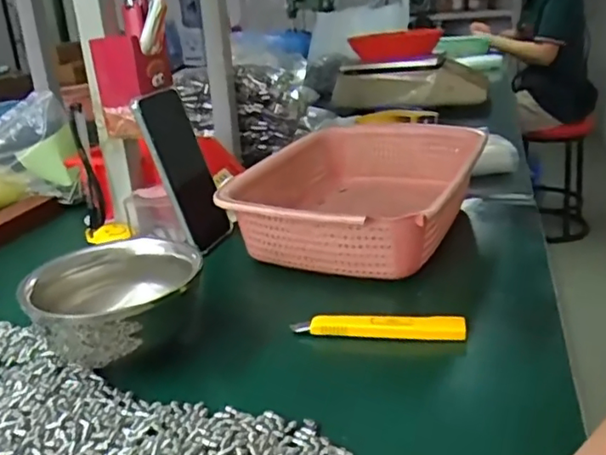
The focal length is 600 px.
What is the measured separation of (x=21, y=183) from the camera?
0.760 meters

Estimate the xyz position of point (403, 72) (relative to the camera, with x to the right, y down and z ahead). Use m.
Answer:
(0.211, -0.325, 1.253)

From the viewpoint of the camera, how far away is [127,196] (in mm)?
654

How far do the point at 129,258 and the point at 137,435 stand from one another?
0.534 ft

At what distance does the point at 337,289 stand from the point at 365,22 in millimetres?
1515

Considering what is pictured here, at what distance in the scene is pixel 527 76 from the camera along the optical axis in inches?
95.65

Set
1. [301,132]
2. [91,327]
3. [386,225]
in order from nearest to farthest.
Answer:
[91,327] < [386,225] < [301,132]

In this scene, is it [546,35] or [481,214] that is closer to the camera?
[481,214]

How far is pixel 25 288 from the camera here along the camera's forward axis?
40.7cm

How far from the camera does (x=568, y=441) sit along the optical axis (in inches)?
15.26

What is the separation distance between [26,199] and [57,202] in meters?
0.035

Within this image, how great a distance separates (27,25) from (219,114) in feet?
1.109

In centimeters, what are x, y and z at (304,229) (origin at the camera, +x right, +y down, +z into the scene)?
(0.2, 0.1, 52.0)

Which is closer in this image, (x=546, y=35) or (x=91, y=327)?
(x=91, y=327)

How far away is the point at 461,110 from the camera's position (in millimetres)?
1257

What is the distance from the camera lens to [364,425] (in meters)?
0.415

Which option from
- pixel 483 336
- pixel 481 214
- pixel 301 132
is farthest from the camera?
pixel 301 132

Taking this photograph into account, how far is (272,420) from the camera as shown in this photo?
362 mm

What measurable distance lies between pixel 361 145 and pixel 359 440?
16.47 inches

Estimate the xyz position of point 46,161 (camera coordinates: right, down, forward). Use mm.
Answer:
(-327, -85, 761)

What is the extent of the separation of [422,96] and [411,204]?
597mm

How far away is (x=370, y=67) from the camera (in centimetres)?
126.9

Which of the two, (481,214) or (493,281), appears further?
(481,214)
